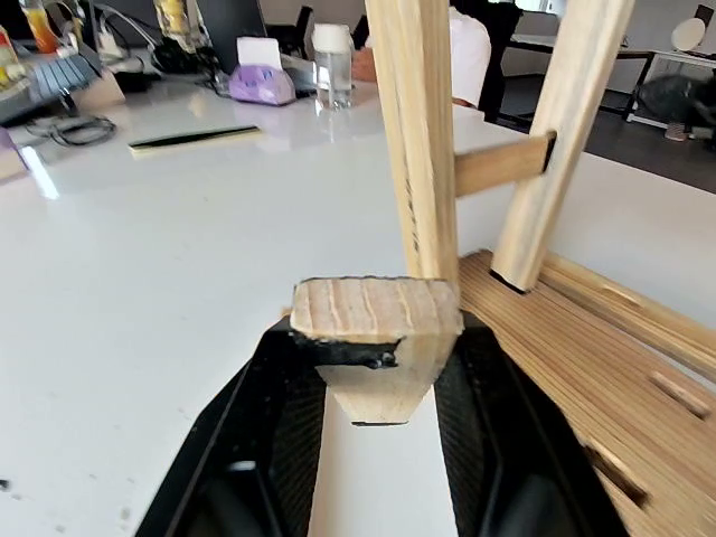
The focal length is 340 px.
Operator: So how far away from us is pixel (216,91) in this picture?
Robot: ~89.2 centimetres
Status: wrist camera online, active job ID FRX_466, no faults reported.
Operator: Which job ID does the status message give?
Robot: FRX_466
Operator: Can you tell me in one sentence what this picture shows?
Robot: A black two-fingered gripper holds a piece of pale wood above a white table, beside a wooden structure with slots in its base, with an office in the background.
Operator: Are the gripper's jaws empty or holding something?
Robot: Holding something
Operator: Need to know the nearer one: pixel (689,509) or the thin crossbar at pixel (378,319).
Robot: the thin crossbar at pixel (378,319)
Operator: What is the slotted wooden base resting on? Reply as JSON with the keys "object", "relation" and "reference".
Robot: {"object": "slotted wooden base", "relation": "on", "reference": "white table"}
